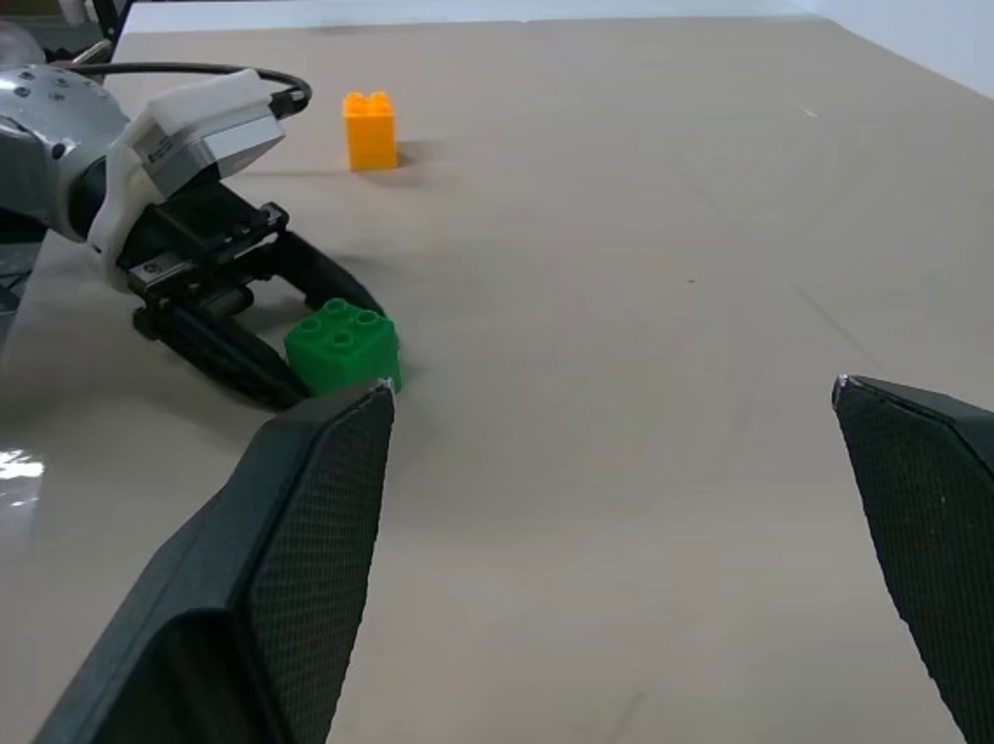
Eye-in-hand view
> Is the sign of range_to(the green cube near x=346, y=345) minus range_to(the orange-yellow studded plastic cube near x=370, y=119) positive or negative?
Negative.
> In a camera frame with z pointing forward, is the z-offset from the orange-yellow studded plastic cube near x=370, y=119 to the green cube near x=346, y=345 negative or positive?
Negative.
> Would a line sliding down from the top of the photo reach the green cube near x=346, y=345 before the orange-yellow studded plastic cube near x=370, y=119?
No.
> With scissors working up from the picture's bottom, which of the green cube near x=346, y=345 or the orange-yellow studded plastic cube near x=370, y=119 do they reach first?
The green cube.
